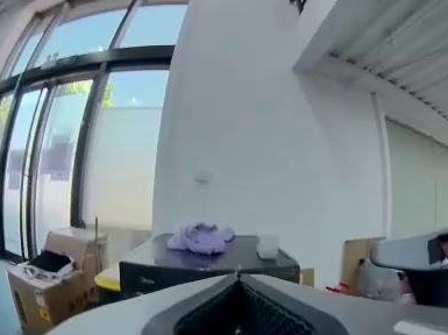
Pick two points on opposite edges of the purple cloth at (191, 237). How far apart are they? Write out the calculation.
Actual span: about 22.1 cm
Opposite edges: (172, 235), (225, 242)
Span in the image = sqrt((225 - 172)^2 + (242 - 235)^2) = 53 px
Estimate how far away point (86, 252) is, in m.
1.019
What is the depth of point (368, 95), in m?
1.621
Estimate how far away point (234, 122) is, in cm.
136.9
